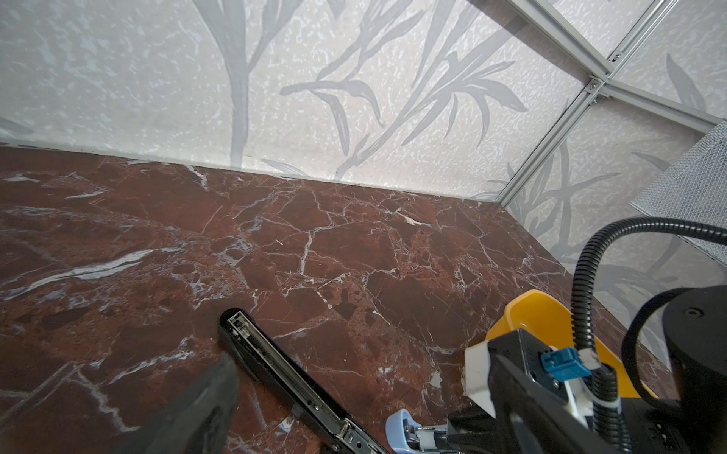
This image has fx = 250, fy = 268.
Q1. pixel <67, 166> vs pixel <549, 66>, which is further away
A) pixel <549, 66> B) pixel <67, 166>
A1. A

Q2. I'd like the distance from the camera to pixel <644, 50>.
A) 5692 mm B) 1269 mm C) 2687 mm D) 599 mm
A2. D

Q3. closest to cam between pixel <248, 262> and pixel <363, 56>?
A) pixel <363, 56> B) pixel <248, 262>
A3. B

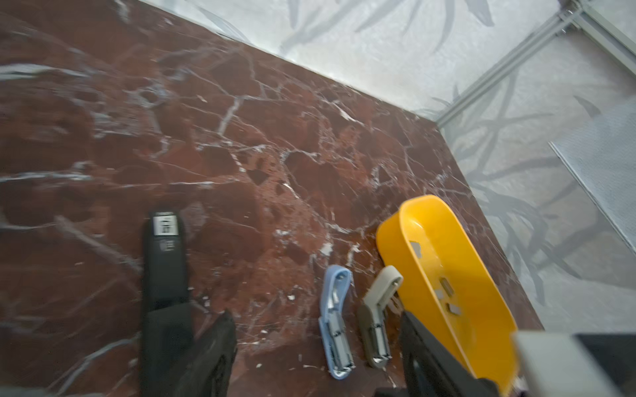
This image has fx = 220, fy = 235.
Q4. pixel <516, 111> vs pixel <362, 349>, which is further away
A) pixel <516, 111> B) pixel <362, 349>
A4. A

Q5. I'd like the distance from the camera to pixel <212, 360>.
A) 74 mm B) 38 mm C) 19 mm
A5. A

